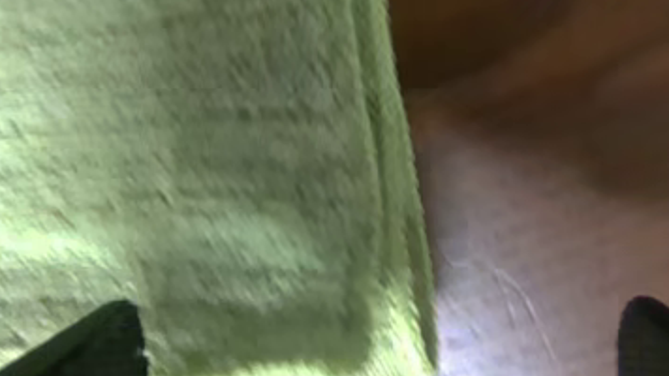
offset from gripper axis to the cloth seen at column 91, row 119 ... 2.1 inches left; 0.9 inches up
